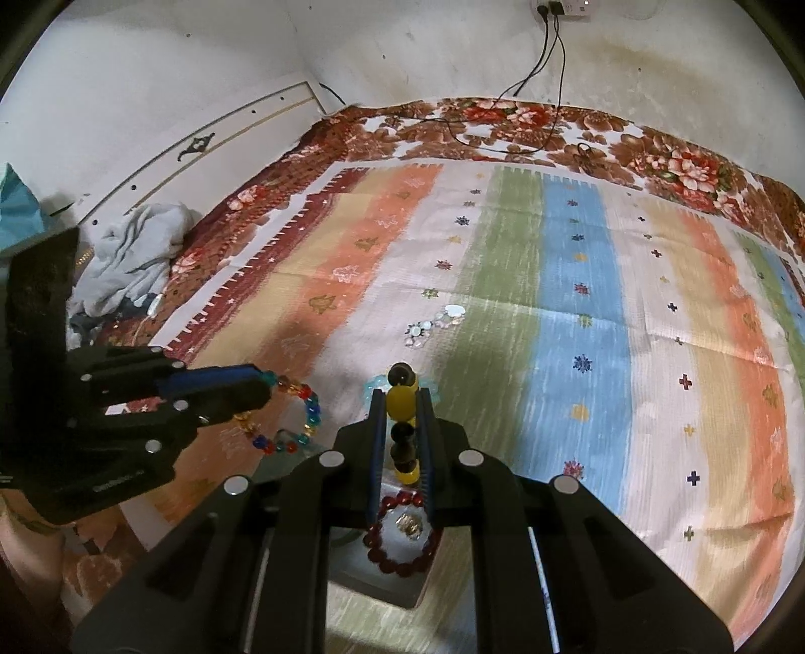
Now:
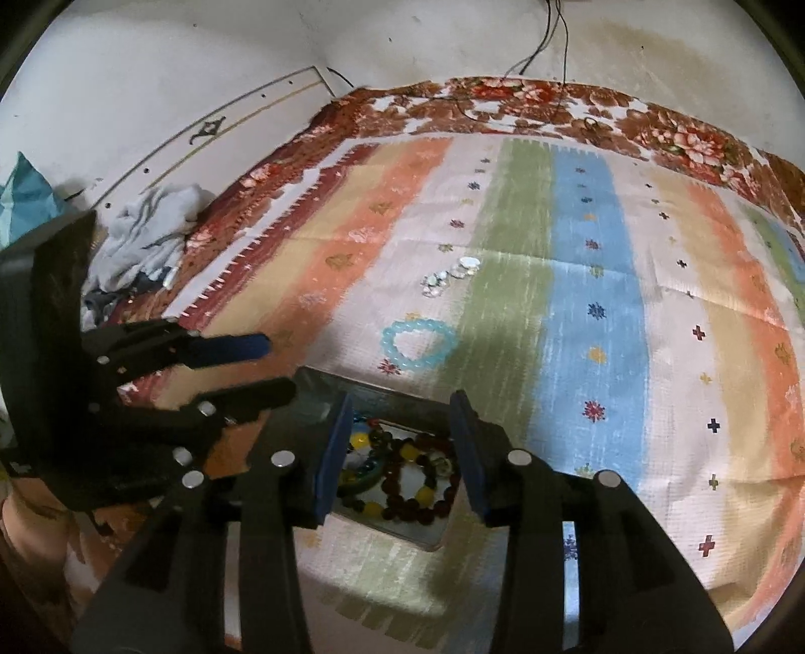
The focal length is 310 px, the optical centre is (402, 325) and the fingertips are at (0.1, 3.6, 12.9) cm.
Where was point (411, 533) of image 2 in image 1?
[391, 586]
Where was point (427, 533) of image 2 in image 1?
[407, 585]
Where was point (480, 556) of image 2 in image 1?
[456, 605]
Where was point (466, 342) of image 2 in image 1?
[447, 398]
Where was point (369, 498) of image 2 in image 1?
[351, 551]
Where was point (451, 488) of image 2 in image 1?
[430, 546]
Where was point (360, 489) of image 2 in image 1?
[343, 542]
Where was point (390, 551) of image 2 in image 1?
[371, 599]
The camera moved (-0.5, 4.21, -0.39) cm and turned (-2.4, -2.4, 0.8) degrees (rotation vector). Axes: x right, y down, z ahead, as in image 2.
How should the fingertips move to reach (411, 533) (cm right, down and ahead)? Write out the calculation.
Same point in image 1: (391, 586)
Lens distortion: too large to triangulate
Estimated depth ≈ 19.5 cm
Right of the camera ≈ 0.7 cm
Down from the camera ≈ 15.6 cm
Offset = (right, down, depth) - fingertips = (0.7, 15.6, 19.5) - (0.1, 3.6, 12.9) = (0.6, 12.0, 6.6) cm
Would closing now pinch that exact spot? no
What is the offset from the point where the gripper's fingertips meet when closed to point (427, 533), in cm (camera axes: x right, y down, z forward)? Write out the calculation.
Same point in image 1: (407, 585)
Lens distortion: too large to triangulate
Estimated depth ≈ 19.2 cm
Right of the camera ≈ 1.9 cm
Down from the camera ≈ 15.4 cm
Offset = (right, down, depth) - fingertips = (1.9, 15.4, 19.2) - (0.1, 3.6, 12.9) = (1.8, 11.8, 6.3) cm
Would closing now pinch that exact spot? no
